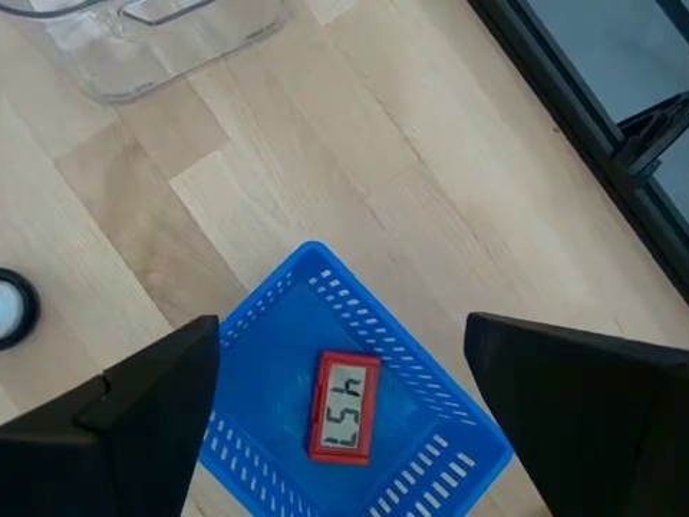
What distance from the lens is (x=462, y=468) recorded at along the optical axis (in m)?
0.257

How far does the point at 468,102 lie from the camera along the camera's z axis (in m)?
0.323

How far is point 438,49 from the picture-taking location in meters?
0.322

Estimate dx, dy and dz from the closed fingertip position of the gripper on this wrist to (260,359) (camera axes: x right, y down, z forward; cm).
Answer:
(-5.2, 4.2, 16.5)

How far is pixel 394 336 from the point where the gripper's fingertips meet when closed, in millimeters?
139

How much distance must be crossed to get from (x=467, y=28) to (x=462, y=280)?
0.572ft

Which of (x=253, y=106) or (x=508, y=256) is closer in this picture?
(x=253, y=106)

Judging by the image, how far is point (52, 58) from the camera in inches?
10.40

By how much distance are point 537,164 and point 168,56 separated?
0.830ft

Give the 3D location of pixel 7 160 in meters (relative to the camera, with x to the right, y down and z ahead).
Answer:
(-0.195, -0.057, 0.254)

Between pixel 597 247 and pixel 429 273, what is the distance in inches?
4.87

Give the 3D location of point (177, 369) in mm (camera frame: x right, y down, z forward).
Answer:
(-29, 19, 78)

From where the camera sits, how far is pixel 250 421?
27.0cm

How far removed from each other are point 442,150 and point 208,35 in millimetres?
168

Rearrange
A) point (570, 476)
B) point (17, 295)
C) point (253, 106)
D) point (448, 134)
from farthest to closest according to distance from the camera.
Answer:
point (448, 134)
point (253, 106)
point (17, 295)
point (570, 476)

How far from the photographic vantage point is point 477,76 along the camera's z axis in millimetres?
326

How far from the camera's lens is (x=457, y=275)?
31.0 cm

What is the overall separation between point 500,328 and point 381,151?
8.99 inches

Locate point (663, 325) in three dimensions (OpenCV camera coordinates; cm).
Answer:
(22.0, 4.6, 34.0)

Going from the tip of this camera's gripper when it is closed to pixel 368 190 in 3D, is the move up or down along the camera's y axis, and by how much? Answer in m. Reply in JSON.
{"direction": "up", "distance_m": 0.062}

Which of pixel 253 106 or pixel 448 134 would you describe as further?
pixel 448 134

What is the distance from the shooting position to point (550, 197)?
330mm

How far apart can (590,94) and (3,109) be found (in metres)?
0.369

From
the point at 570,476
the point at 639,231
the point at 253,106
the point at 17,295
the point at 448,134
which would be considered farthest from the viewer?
the point at 639,231

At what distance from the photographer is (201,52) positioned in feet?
0.936

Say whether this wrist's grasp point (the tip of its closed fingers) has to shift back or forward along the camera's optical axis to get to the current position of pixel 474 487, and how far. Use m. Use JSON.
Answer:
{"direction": "forward", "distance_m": 0.132}

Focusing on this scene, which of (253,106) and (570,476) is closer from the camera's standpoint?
(570,476)
